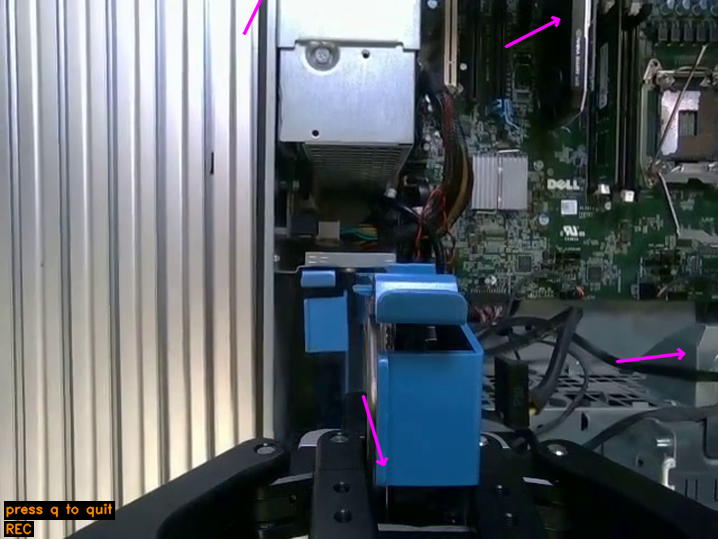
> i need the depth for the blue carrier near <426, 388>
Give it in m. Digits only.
0.092
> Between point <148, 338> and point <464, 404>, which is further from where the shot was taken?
point <148, 338>
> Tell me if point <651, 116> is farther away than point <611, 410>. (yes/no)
Yes
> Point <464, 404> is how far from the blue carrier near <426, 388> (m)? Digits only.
0.009
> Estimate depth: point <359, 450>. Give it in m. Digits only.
0.106
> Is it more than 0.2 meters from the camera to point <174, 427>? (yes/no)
Yes
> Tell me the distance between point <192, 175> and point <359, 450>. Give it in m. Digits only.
0.317
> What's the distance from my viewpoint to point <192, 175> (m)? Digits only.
0.364
